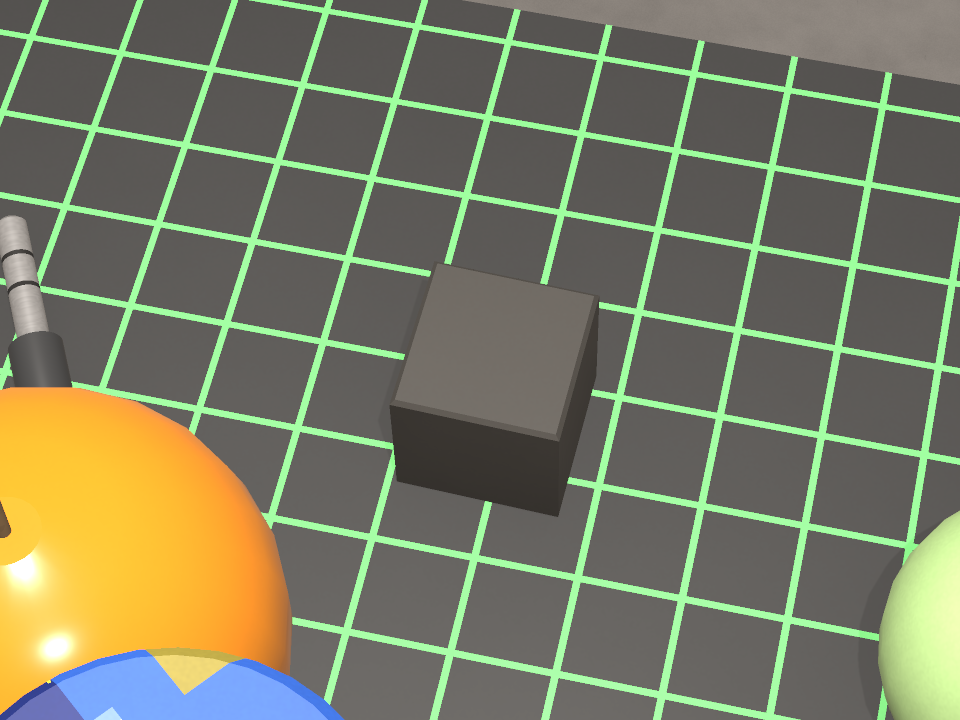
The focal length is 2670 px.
### Based on this photo, what's the distance between the spot at column 77, row 258 and the cube at column 495, row 388 in millimeters?
About 102 mm.

### Based on this photo, what's the distance between the spot at column 428, row 302 and the spot at column 1, row 610 in millimeters?
About 113 mm.

### Based on this photo, what's the distance between the spot at column 489, row 422 and the spot at column 676, row 74 in millimeters?
About 111 mm.

### Based on this photo, what's the distance between the spot at column 862, row 388 and the spot at column 440, row 419 in millimeters?
About 89 mm.

### i need the depth for the cube at column 495, row 388
(in millimeters)
About 482 mm.

### the spot at column 440, row 419 further than 1000 mm from cam
Reply YES or NO.
NO.

### How far away does the spot at column 77, row 258 sit from the point where this was shot in millimeters?
About 535 mm.

### How far from the camera would you say the spot at column 428, row 302 is in millimeters?
About 491 mm.

